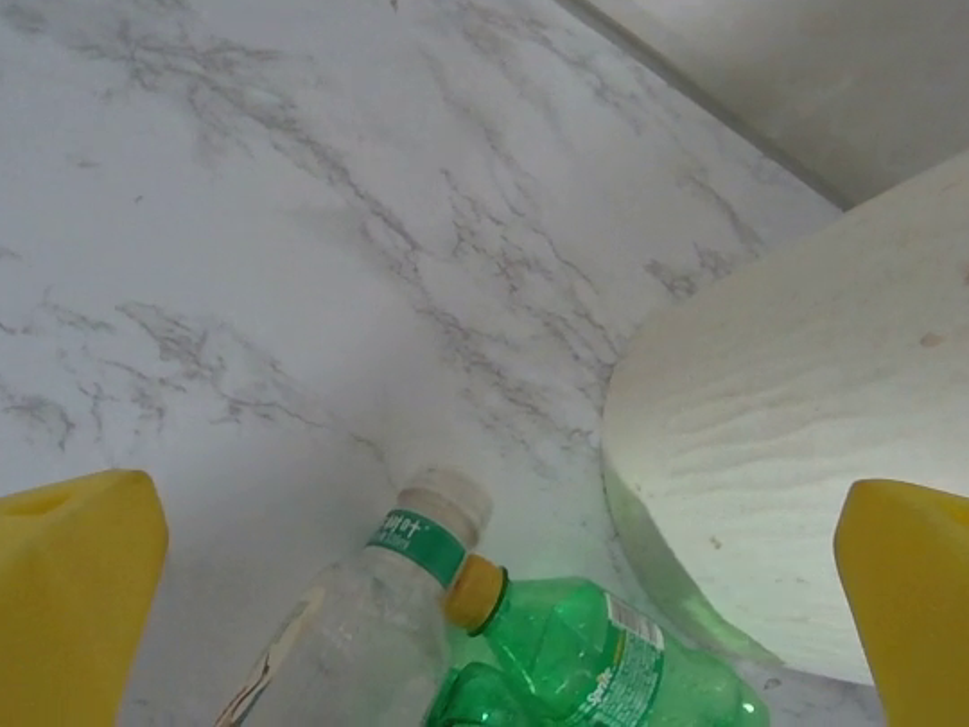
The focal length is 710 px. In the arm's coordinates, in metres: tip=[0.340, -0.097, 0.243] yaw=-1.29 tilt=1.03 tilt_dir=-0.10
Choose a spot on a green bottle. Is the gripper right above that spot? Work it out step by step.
Green bottle: at (594, 665)
Where the gripper would land: (187, 558)
Offset right in the picture: about 0.158 m
Offset up in the picture: about -0.037 m
Picture right, in the arm's axes = (cos(yaw), sin(yaw)) = (cos(-1.29), sin(-1.29)) = (0.277, -0.961)
Picture up, in the arm's axes = (-sin(yaw), cos(yaw)) = (0.961, 0.277)
Move = offset right * picture right + offset up * picture up = 0.158 * (0.277, -0.961) + (-0.037) * (0.961, 0.277) = (0.008, -0.162) m
New position = tip + move = (0.340, -0.097) + (0.008, -0.162) = (0.348, -0.259) m
Length of the move = sqrt(0.008^2 + (-0.162)^2) = 0.162 m
Lined up (within 0.02 m)? 0.162 >= 0.02, so no
